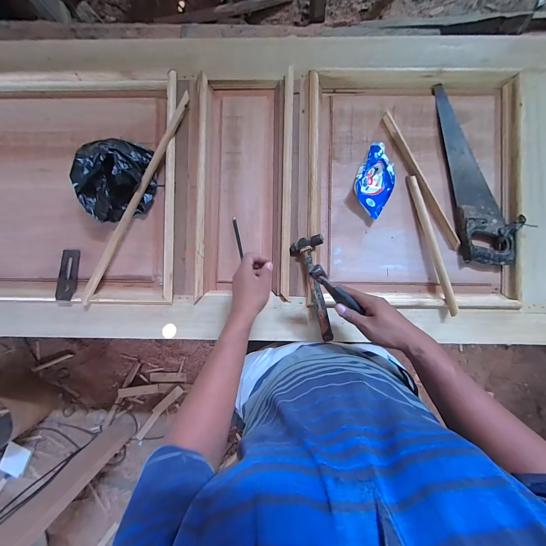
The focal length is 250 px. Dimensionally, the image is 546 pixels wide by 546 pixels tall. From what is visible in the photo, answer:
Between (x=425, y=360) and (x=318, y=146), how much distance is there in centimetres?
52.5

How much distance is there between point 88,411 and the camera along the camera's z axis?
1508 millimetres

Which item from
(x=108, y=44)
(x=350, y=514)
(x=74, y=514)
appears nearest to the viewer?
(x=350, y=514)

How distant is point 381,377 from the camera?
1.266 feet

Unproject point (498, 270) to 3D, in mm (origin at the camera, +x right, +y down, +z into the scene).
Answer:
(565, -6, 632)

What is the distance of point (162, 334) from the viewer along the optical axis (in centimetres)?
64.5

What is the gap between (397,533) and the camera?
17.8 centimetres

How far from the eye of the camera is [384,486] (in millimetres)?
212

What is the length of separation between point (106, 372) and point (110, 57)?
1.547 meters

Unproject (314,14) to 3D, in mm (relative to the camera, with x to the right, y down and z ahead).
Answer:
(227, -1399, 1361)

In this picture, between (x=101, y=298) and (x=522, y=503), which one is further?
(x=101, y=298)

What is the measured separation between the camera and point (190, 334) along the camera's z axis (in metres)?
0.642

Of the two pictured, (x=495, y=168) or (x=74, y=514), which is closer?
(x=495, y=168)

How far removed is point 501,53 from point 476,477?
0.961 metres

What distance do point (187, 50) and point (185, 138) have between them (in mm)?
210

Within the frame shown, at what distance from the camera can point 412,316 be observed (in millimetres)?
633

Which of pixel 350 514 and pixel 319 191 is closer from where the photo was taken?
pixel 350 514

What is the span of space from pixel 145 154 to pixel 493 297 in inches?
36.86

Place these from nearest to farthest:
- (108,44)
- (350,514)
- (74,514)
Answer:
1. (350,514)
2. (108,44)
3. (74,514)

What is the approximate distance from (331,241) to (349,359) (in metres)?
0.311

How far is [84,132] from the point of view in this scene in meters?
0.667

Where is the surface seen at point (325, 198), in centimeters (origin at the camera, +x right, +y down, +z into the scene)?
(13.7, -19.3, 65.0)

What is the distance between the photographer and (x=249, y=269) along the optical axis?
0.505m
